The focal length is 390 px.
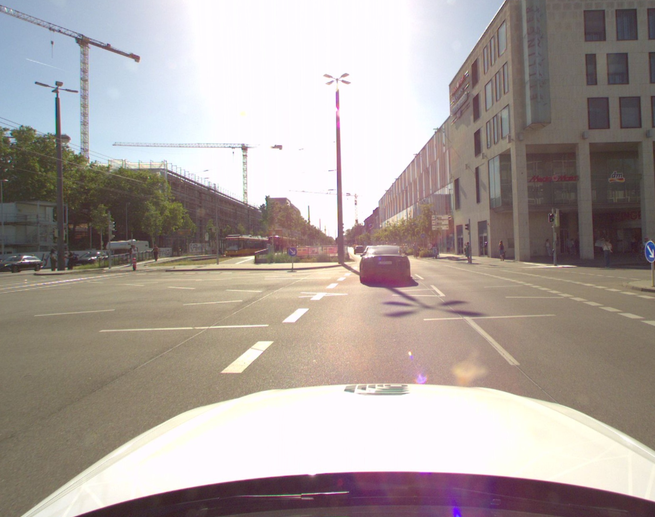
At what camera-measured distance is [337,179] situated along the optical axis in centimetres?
3072

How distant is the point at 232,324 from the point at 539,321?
227 inches

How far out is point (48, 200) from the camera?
68653 millimetres

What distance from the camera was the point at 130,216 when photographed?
74055mm

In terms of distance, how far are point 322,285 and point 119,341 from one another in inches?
324

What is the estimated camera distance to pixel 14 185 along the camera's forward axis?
64.6m

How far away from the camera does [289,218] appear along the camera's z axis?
4630 cm

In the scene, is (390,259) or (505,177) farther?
(505,177)

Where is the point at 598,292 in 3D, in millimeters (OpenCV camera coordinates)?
(7460, 925, 9892)

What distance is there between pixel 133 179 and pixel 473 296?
78542mm

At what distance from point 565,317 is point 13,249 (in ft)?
214

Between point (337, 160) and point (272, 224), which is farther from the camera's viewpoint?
point (272, 224)

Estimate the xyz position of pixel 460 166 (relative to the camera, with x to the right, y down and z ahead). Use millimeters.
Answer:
(15484, -10376, 42403)

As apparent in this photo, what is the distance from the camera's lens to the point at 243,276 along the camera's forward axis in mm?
20111

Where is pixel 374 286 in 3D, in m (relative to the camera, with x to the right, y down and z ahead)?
(1.68, 0.95, 13.22)

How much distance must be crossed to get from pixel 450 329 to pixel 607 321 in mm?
3012

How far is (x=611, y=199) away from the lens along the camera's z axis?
101 ft

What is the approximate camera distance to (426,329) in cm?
654

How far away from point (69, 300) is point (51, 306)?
1.30 m

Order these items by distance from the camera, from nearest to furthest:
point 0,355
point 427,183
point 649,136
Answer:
1. point 0,355
2. point 649,136
3. point 427,183

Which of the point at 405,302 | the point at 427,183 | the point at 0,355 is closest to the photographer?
the point at 0,355

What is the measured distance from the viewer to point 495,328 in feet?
20.9

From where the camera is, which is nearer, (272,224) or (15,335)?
(15,335)
